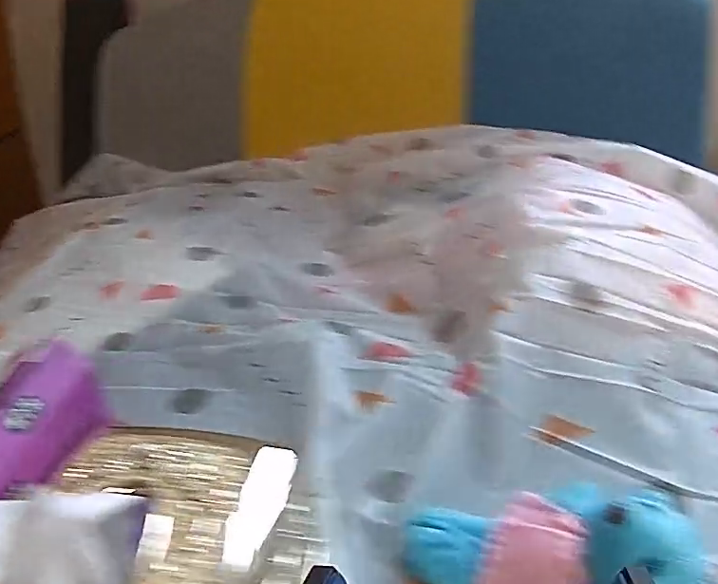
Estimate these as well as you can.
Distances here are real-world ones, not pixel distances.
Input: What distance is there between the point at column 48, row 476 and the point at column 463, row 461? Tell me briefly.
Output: 23.5 centimeters
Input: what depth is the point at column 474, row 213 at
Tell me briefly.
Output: Estimated at 60.4 centimeters.
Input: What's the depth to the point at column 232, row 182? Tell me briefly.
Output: Looks like 91.0 centimeters.
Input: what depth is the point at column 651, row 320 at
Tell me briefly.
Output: 40.1 centimeters.
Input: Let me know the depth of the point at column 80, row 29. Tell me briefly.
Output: Roughly 113.2 centimeters.
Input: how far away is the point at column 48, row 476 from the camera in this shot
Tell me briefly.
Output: Estimated at 24.0 centimeters.
